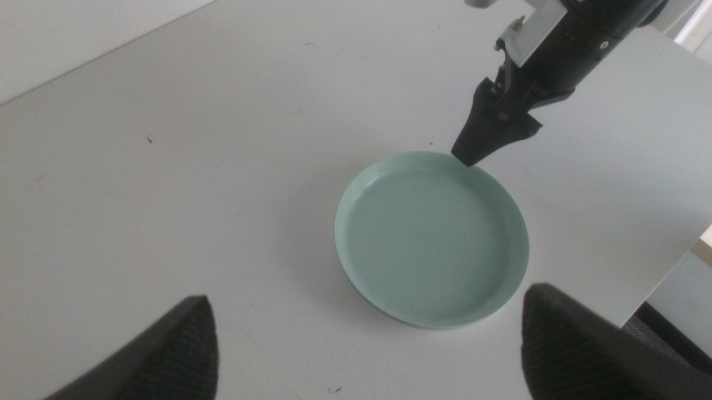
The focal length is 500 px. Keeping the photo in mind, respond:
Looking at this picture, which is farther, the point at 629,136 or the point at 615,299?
the point at 629,136

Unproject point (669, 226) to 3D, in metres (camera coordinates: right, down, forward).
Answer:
(0.323, 0.025, 0.531)

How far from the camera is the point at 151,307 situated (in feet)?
1.516

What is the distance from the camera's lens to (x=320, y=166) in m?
0.557

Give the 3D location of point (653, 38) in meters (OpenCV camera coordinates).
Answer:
(0.399, -0.225, 0.690)

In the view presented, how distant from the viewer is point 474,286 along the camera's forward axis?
1.568 ft

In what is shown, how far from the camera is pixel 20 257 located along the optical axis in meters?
0.482

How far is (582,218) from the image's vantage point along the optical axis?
534 millimetres

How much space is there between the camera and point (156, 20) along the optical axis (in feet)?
2.050

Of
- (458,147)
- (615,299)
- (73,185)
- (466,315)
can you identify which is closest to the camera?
(458,147)

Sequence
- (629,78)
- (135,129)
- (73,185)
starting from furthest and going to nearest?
(629,78) → (135,129) → (73,185)

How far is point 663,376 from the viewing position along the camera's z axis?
0.076 meters

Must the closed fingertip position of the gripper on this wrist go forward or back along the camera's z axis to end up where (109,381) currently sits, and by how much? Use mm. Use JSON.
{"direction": "back", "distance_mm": 39}

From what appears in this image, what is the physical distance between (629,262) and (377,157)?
28.1 cm

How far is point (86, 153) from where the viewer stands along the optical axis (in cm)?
54.7

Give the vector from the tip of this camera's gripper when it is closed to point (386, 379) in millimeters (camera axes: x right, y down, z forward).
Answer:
(18, 125, 319)

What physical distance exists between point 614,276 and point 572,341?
45.9 cm

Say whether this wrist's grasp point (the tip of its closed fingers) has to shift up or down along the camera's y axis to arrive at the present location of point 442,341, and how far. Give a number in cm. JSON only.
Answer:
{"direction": "down", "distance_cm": 9.8}

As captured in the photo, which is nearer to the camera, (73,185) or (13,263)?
(13,263)

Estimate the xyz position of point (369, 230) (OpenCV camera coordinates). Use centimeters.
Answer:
(0.9, 2.8, 50.8)

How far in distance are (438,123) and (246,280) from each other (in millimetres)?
288

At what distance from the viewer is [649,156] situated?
0.582 meters

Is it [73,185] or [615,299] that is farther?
[73,185]

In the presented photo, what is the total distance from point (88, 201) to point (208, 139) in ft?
0.451

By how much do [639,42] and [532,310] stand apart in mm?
707

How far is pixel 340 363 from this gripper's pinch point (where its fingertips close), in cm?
34.4

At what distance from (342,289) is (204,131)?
0.247 m
